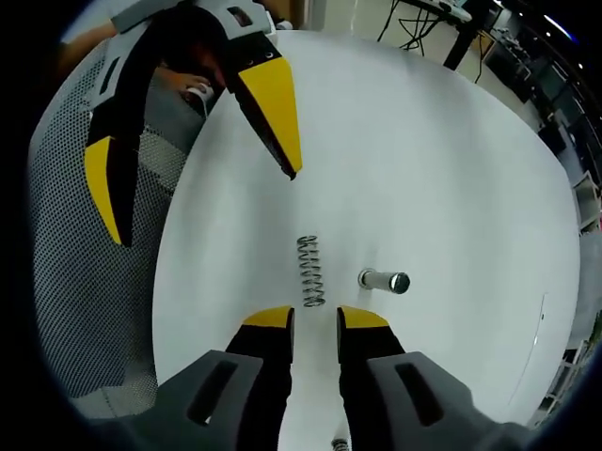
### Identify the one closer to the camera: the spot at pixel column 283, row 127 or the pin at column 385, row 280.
The spot at pixel column 283, row 127 is nearer.

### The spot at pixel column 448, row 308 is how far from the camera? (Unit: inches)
Roughly 5.5 inches.

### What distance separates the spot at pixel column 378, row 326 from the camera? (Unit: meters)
I'd say 0.078 meters.

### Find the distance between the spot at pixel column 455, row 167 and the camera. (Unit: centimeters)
That's 17.8 centimeters.

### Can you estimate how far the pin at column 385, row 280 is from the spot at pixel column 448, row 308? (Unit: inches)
Roughly 4.3 inches.

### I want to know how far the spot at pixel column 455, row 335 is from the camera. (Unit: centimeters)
The spot at pixel column 455, row 335 sits about 13.2 centimeters away.

